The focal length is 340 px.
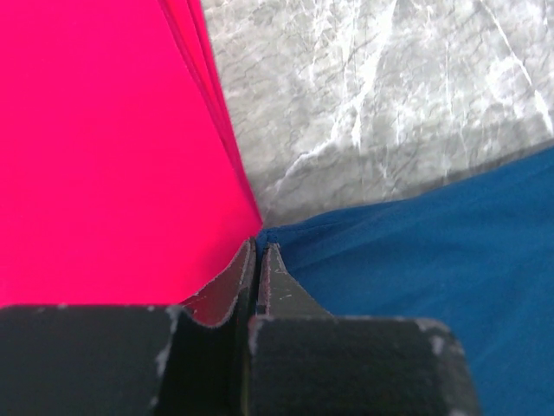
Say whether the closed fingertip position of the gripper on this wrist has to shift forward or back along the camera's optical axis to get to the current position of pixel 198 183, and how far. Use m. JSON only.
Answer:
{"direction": "forward", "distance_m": 0.035}

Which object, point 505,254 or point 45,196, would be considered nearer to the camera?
point 45,196

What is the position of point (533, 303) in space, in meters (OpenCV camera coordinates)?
(0.185, 0.067, 0.240)

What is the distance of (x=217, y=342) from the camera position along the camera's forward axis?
0.04 metres

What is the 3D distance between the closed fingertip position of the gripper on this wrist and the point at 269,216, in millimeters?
86

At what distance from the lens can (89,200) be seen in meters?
0.18

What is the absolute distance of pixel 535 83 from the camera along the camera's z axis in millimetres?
249

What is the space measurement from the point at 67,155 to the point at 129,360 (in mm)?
186

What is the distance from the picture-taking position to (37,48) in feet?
0.59

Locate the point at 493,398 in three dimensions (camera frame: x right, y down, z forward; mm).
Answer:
(156, 134, 239)

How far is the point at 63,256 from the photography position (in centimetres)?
17.9

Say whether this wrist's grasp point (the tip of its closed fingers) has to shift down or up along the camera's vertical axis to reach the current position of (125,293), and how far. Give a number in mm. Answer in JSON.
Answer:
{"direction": "down", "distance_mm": 27}

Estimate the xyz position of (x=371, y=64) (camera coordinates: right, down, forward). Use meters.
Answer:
(0.068, -0.104, 0.240)

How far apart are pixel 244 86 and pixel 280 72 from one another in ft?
0.09

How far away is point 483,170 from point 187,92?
212 millimetres

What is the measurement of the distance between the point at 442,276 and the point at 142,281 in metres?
0.18

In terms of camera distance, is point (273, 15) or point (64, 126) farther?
point (273, 15)

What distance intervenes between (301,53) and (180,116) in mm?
105

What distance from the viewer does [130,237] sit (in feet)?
0.59

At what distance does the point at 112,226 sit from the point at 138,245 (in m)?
0.02

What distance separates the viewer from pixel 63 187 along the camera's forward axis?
0.590 ft

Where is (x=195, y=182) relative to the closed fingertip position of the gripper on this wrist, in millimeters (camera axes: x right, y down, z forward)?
(-38, -33, 35)

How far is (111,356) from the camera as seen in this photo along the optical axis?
0.101 ft

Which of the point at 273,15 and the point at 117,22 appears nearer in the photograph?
the point at 117,22

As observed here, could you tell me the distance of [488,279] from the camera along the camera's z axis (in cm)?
23.3
